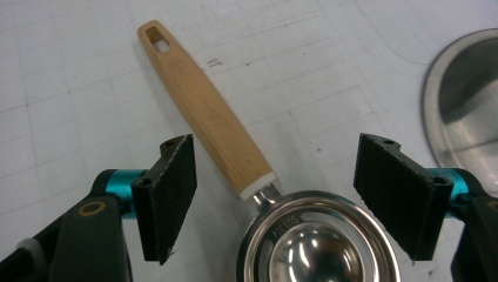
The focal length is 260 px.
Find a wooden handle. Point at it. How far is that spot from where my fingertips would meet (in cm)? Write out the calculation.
Where the fingertips would meet: pixel (268, 155), depth: about 11.2 cm
Wooden handle: pixel (216, 126), depth: about 12.7 cm
Forward = object depth - fingertip depth = 12.7 - 11.2 = 1.5 cm
Right of the fingertips: about -2.5 cm
Down from the fingertips: about -1.4 cm
Distance = sqrt(forward^2 + right^2 + down^2) = sqrt(1.5^2 + (-2.5)^2 + (-1.4)^2) = 3.2 cm
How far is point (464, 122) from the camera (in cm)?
14.8
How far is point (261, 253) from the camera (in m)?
0.096
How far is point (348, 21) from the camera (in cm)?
17.4
